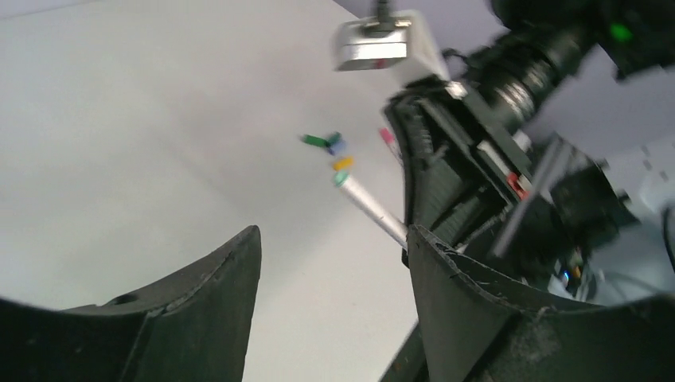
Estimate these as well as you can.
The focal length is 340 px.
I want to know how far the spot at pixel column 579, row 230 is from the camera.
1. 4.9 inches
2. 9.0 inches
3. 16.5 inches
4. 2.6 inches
3

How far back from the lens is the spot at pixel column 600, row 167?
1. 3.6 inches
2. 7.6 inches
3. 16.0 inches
3

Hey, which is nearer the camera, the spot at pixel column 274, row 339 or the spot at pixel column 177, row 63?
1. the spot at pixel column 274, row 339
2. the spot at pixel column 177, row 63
1

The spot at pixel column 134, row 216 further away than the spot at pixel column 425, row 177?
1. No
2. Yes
2

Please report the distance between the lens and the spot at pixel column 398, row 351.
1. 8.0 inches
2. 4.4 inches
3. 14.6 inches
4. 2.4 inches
3

